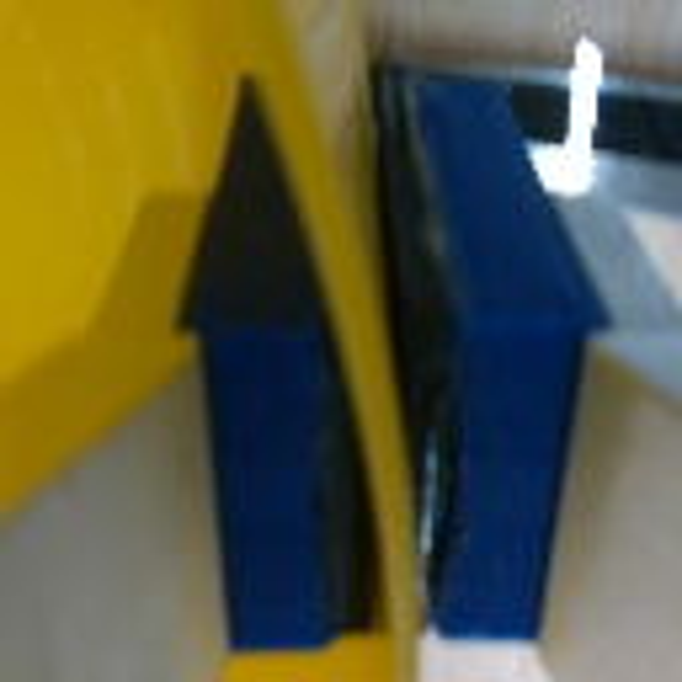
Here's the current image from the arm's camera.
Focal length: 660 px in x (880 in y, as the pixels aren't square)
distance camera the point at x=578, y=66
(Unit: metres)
0.264 metres.
